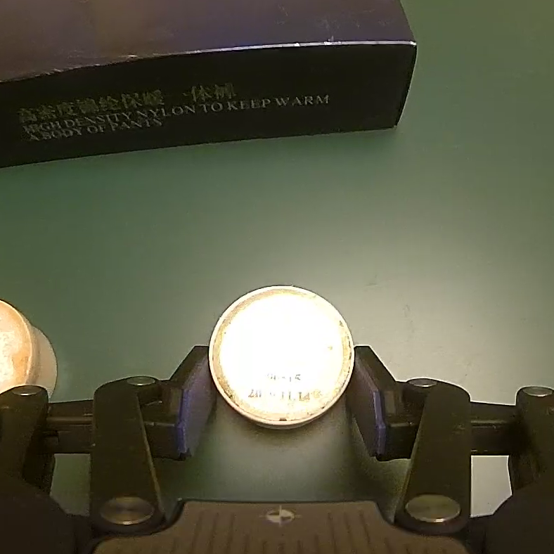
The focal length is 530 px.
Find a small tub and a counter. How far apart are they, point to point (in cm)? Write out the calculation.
Small tub: pixel (280, 361), depth ≈ 13.3 cm
Counter: pixel (530, 207), depth ≈ 19.8 cm
Gap across the image ≈ 11.1 cm
Depth gap = 19.8 − 13.3 = 6.5 cm
Straight-line distance = √(gap across the image² + depth gap²) = √(11.1² + 6.5²) = 12.9 cm
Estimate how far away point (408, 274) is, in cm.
18.6
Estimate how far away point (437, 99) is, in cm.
22.3
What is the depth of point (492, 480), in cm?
14.2
